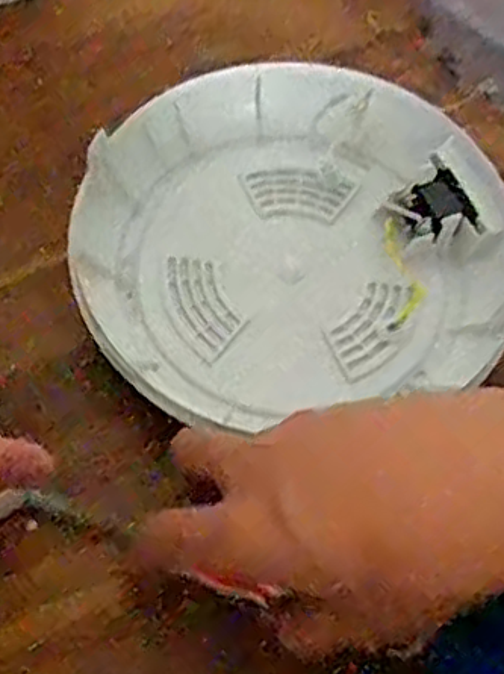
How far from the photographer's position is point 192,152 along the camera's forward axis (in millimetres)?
462

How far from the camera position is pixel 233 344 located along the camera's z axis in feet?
1.370

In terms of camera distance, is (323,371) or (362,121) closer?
(323,371)

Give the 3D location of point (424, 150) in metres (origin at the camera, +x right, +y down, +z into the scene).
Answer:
(0.084, -0.091, 0.452)

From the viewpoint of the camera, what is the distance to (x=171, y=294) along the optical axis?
0.425m

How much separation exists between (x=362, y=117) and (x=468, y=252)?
0.086 m

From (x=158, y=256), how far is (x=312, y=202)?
85mm

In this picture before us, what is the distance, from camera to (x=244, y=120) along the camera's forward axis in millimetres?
470

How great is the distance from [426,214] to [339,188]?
0.156ft

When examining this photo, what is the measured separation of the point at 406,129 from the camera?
0.456m

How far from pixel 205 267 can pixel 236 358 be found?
4.9 cm

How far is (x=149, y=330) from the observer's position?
0.419 meters

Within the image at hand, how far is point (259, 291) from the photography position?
431 mm

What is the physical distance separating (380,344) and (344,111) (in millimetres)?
126

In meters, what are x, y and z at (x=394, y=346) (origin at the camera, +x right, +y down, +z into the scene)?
(0.066, 0.005, 0.423)

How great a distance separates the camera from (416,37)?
20.94 inches

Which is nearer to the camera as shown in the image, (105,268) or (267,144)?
(105,268)

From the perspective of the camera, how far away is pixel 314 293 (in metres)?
0.435

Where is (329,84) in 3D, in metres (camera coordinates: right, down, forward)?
(0.039, -0.128, 0.468)

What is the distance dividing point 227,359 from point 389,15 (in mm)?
248

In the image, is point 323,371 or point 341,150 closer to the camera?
point 323,371
